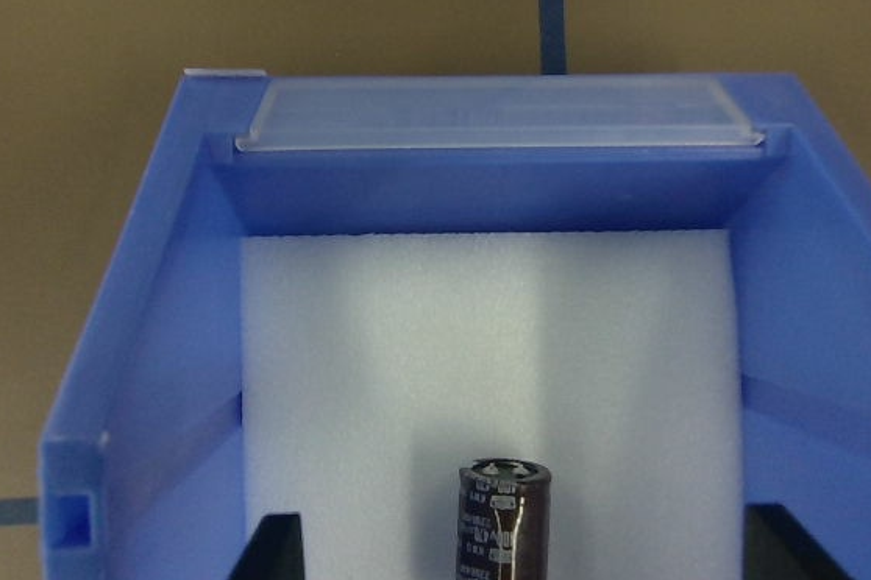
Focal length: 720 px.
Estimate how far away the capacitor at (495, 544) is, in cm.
22.7
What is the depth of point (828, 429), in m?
0.216
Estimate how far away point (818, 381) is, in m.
0.219
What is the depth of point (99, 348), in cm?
15.8
